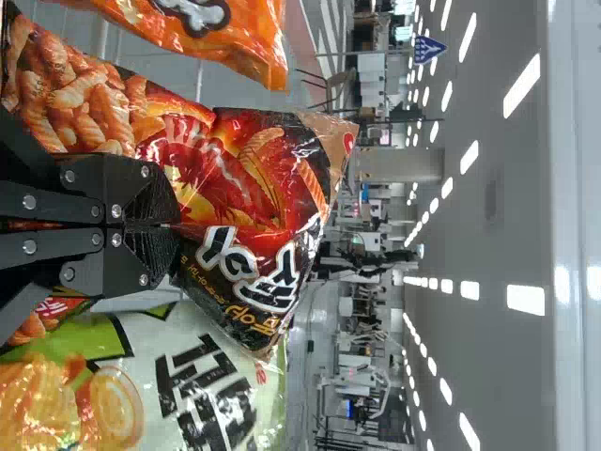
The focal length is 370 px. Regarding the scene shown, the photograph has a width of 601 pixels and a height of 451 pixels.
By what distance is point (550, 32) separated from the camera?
237 millimetres

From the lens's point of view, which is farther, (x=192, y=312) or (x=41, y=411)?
(x=192, y=312)

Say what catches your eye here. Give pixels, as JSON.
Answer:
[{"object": "spicy shrimp crackers", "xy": [235, 179]}]

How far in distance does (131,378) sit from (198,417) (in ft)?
0.151

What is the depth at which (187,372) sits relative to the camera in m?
0.223

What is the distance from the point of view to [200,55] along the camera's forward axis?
24.7cm

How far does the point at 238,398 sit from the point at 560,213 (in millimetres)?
230

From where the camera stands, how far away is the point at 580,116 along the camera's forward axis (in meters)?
0.227

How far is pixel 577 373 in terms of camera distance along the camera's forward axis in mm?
210

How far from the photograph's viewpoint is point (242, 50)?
24.6cm

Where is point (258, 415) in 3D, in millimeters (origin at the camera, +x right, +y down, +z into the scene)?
(-30, 127, 242)

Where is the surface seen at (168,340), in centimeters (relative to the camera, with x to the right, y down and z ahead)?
(-8.3, 7.2, 22.5)

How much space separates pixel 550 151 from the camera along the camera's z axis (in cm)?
22.7

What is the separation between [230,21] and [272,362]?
0.757 ft

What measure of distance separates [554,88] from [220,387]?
0.283 metres

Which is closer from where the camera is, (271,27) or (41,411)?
(41,411)

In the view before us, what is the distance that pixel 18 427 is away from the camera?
171 mm
